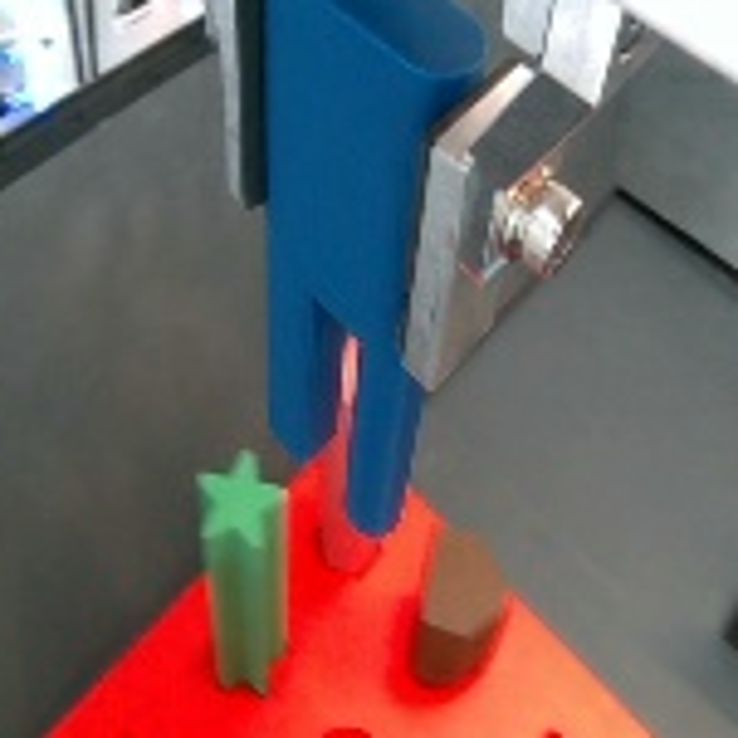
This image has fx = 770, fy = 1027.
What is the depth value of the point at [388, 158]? It's 12.5 centimeters away.
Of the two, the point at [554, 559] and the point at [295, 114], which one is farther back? The point at [554, 559] is the more distant one.
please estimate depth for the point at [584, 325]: 58.1 centimeters.
